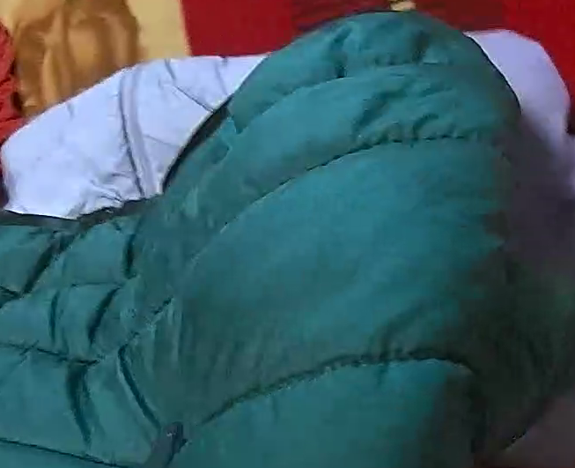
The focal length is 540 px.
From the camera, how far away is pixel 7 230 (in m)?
0.304

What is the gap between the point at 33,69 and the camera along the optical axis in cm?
43.4

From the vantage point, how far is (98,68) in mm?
386

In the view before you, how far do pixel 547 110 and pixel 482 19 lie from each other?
0.216 ft

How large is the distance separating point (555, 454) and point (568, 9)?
201 millimetres

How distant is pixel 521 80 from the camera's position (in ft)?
0.714

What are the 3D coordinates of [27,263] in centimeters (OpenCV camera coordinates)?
(-13.8, 1.3, 26.6)

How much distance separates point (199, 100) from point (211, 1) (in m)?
0.080

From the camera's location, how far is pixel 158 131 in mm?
310

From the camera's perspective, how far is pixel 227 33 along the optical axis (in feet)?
1.069

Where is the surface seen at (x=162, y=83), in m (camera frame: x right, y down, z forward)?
(-0.074, -0.092, 0.314)

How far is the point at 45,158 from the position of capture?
0.376 m

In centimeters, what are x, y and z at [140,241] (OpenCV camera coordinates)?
(-6.1, 0.3, 22.1)

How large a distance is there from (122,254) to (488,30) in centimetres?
20.6

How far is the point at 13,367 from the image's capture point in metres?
0.183

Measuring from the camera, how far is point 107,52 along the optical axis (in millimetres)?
378
